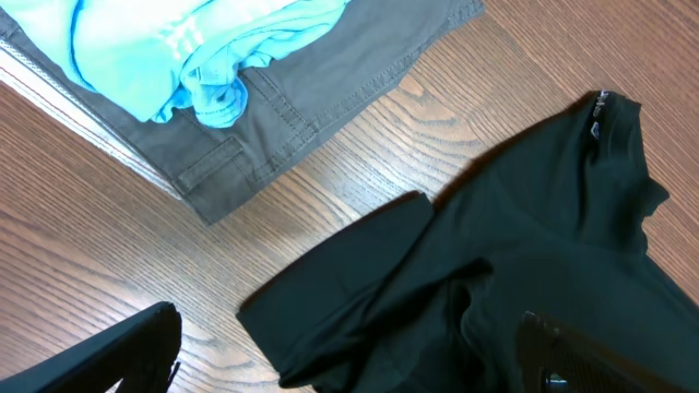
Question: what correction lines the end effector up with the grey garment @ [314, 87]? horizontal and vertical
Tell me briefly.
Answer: Translate 2.4cm left and 3.4cm up.

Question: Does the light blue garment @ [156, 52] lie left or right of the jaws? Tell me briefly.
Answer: Left for the light blue garment @ [156, 52].

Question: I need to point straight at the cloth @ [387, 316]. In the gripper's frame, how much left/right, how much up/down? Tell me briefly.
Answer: It's 3.2cm right and 16.0cm down.

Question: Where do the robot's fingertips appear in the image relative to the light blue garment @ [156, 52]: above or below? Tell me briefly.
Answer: The robot's fingertips appear below the light blue garment @ [156, 52] in the image.

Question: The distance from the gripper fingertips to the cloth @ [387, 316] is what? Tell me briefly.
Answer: It's 23.2cm.

